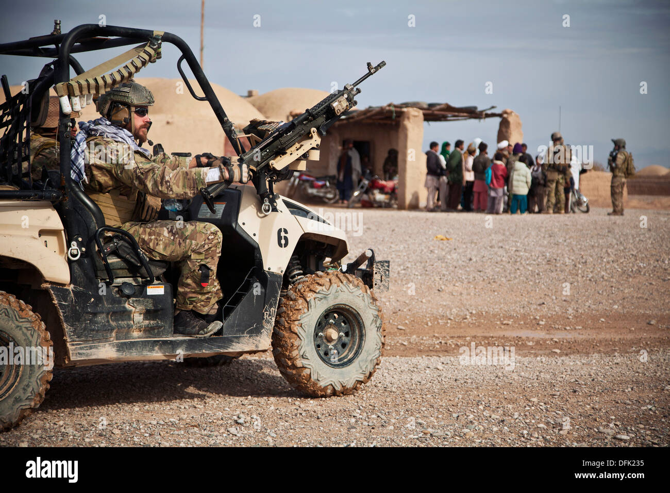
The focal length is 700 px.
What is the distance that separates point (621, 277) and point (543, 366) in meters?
5.21

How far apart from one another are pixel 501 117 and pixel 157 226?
19.9 metres

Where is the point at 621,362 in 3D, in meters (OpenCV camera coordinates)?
(2.74, 1.11, 6.70)

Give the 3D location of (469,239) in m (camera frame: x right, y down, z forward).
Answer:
(2.67, -0.14, 13.94)

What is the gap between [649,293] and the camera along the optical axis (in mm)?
10234

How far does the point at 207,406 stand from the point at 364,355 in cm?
122

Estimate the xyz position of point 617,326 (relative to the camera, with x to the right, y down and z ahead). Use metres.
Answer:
(3.49, 0.99, 8.65)

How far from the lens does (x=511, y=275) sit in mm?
11023

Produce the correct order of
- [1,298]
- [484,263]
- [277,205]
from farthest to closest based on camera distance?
[484,263]
[277,205]
[1,298]

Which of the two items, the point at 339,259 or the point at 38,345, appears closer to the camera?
the point at 38,345

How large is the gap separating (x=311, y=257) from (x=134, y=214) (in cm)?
152

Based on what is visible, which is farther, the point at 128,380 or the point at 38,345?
the point at 128,380

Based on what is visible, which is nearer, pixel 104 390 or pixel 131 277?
pixel 131 277

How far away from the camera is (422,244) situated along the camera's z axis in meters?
13.4

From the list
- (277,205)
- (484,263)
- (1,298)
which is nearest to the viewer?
(1,298)

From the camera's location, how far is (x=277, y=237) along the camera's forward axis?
198 inches

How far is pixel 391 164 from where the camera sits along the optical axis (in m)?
25.1

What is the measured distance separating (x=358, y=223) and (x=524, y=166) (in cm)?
525

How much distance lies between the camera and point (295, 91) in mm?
37688

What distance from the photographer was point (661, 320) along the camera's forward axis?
889cm

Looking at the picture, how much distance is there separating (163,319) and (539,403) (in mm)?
2767

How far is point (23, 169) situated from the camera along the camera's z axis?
5.20 meters

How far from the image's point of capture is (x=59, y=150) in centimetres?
432
